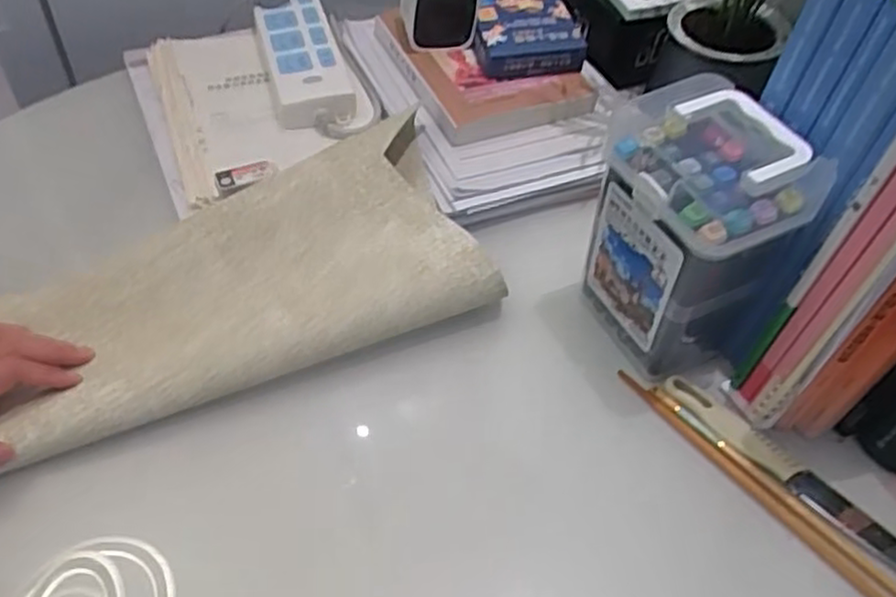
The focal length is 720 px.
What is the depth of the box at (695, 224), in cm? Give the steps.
Edge pixels: (761, 105), (601, 316)
Real span ≈ 18.5 cm
Span in the image = √((761 - 601)² + (316 - 105)²) = 265 px
Distance from the camera = focal length · real span / span in the image = 720 · 18.5 / 265 = 50.3 cm
